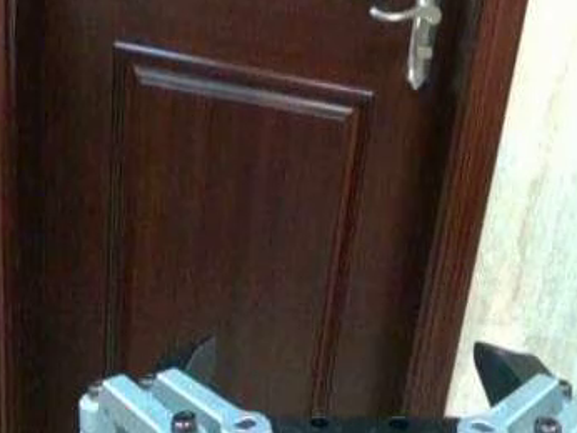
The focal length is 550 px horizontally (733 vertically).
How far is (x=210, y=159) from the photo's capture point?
3.320 feet

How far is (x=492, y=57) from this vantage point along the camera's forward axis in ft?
2.752

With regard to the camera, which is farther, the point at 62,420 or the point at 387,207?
the point at 62,420

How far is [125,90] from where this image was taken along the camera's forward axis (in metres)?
0.976

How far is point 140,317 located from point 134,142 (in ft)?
0.890

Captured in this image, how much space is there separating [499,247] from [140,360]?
0.720 m

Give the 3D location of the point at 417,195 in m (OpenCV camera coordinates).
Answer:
(0.247, -0.031, 1.021)

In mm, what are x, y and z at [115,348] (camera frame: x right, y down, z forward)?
(-344, 198, 1130)

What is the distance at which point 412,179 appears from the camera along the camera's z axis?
3.344 ft

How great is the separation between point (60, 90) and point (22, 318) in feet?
1.050

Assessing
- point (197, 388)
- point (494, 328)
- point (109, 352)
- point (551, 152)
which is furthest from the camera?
point (109, 352)

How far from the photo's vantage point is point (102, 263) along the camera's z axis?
1073 mm

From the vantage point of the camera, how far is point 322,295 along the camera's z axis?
3.586 feet

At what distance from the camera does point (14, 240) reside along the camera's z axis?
965 mm

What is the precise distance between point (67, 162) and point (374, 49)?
0.578 meters

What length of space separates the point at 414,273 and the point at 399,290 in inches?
2.53

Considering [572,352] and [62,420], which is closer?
[572,352]

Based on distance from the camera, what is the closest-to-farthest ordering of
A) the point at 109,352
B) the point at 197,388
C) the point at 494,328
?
1. the point at 197,388
2. the point at 494,328
3. the point at 109,352

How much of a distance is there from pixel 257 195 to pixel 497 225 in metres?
0.437

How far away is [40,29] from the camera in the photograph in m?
0.937

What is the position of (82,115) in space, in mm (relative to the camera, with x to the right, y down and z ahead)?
(-365, -137, 990)

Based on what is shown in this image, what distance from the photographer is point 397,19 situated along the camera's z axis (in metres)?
0.913
